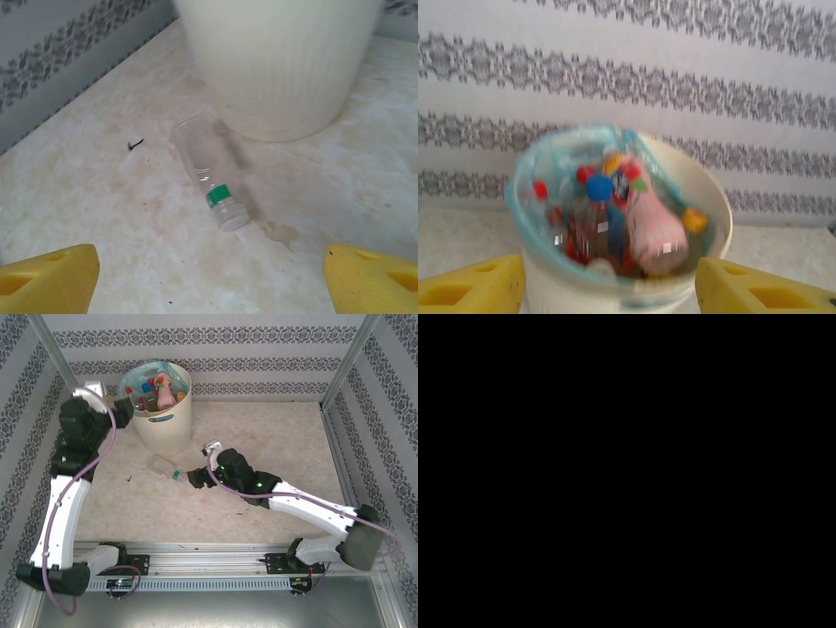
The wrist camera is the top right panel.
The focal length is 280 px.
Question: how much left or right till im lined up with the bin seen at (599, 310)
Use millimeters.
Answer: Left by 10 millimeters.

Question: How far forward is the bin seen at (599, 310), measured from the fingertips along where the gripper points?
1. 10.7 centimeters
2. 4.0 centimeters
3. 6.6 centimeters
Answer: 1

